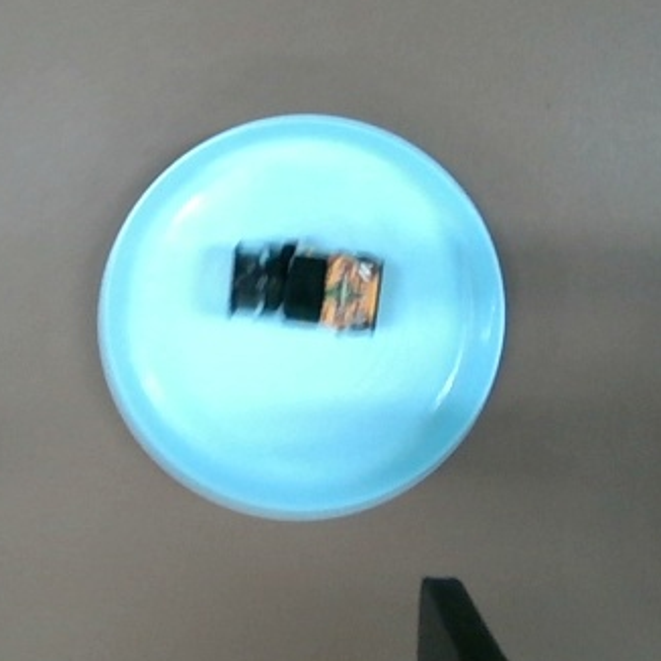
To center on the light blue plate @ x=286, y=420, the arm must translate right.
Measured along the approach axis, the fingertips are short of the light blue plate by 21.8 cm.
